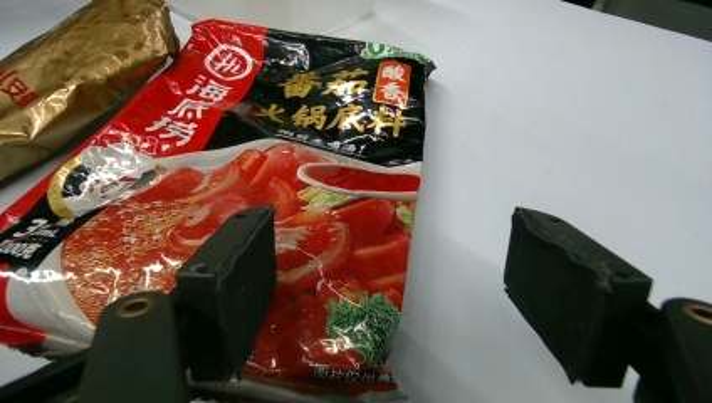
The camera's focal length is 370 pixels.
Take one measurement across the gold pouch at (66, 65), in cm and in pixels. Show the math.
True size: about 5.0 cm
Edge pixels: (45, 34), (99, 115)
Size in the image = sqrt((99 - 45)^2 + (115 - 34)^2) = 97 px
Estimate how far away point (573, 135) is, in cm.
21.5
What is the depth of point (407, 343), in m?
0.133
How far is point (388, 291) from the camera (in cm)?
11.4
